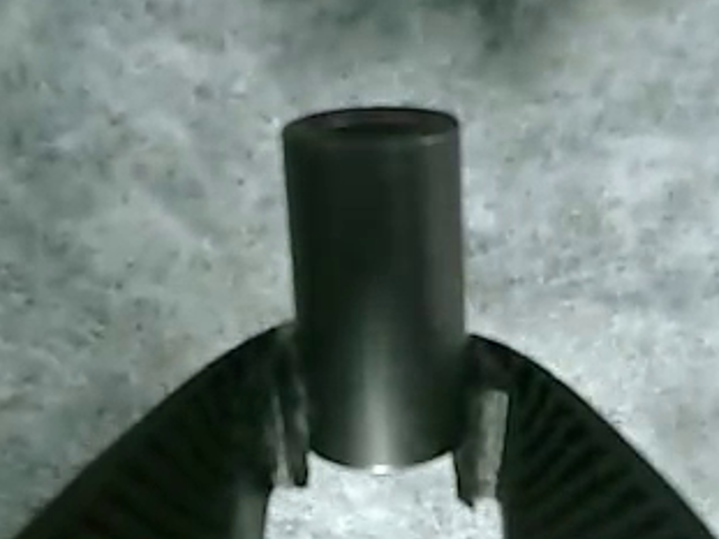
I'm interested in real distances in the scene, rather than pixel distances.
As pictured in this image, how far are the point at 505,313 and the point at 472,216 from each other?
0.69 inches

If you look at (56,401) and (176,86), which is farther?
(56,401)

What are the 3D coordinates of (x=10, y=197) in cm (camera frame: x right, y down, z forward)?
(-5.1, -1.1, 15.7)

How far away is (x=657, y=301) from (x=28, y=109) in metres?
0.098

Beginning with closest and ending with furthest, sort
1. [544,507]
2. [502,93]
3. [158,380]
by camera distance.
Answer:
1. [544,507]
2. [502,93]
3. [158,380]

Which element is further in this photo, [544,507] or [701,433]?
[701,433]

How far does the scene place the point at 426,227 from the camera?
0.110 m

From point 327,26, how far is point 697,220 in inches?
2.44

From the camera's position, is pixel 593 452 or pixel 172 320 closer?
pixel 593 452

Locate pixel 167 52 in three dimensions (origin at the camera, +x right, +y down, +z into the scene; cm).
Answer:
(-2.7, -3.0, 14.6)

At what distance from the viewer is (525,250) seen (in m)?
0.157

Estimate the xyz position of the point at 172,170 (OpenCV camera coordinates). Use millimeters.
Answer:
(-27, -15, 153)

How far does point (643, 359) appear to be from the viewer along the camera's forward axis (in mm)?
165

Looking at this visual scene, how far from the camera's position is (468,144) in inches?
5.87

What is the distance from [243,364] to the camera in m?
0.119

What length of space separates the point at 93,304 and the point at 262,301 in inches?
1.01

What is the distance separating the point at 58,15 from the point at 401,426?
0.247 ft

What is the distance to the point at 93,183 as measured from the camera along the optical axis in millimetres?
155

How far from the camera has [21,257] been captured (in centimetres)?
16.1

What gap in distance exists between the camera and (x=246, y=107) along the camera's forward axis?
0.148 metres

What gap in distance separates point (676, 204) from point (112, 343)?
0.089m

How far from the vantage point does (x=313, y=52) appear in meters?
0.144

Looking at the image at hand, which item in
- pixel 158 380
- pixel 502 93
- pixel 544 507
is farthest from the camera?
pixel 158 380
